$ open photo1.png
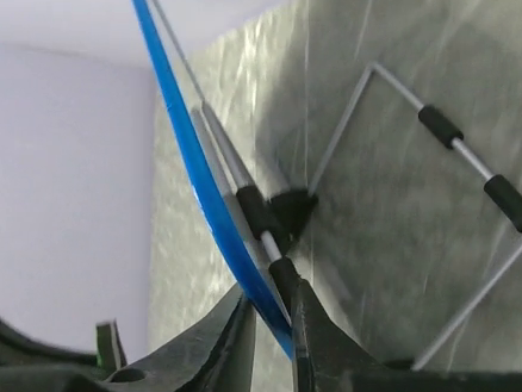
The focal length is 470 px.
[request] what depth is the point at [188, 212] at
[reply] Around 24.7 in.
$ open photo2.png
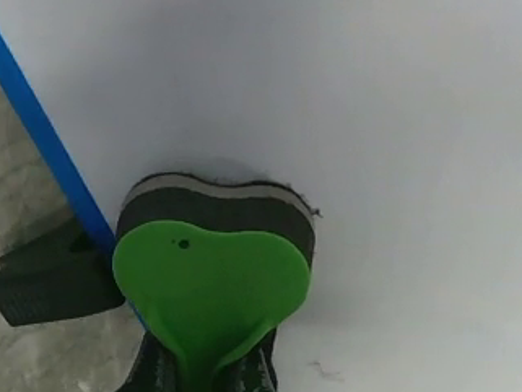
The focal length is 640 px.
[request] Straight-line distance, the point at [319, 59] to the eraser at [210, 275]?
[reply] approx 1.7 in
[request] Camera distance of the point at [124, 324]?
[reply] That's 7.0 in.
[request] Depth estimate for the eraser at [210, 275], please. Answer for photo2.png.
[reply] It's 4.7 in away.
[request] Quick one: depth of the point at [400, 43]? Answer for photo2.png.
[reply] I'd estimate 4.4 in.
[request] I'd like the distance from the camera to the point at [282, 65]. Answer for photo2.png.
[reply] Looks like 4.6 in.
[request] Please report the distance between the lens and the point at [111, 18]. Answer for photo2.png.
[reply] About 4.6 in.
